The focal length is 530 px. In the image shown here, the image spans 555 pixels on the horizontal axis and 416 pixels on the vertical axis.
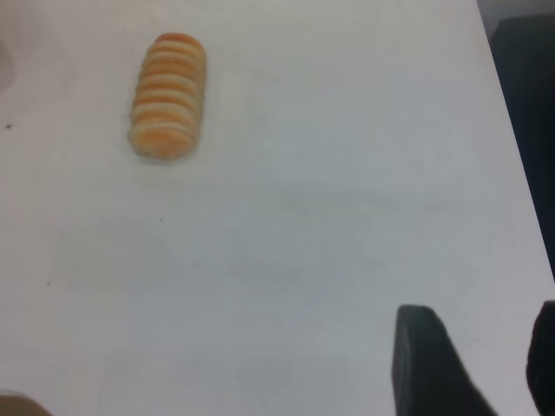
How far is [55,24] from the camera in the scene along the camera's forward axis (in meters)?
0.582

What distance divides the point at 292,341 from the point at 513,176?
29.1cm

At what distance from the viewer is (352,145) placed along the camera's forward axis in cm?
54.1

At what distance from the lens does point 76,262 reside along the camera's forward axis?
0.446 m

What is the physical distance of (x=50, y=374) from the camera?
39.9 centimetres

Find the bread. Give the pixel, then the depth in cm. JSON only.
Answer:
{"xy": [167, 96], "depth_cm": 49.5}

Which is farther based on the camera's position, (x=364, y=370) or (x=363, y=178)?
(x=363, y=178)

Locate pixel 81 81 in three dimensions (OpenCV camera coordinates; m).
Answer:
(-0.196, -0.135, 0.546)

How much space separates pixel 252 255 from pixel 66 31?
0.332m

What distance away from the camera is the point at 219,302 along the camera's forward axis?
441 mm

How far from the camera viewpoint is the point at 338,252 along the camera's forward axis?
477 millimetres

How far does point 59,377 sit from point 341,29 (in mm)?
474

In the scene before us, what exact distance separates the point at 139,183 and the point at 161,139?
4.7 cm

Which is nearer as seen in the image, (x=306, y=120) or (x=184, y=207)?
(x=184, y=207)

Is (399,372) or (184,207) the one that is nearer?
(399,372)

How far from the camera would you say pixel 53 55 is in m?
0.559

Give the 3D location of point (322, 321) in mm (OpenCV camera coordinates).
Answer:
(41, 92, 442)

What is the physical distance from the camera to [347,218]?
19.51 inches
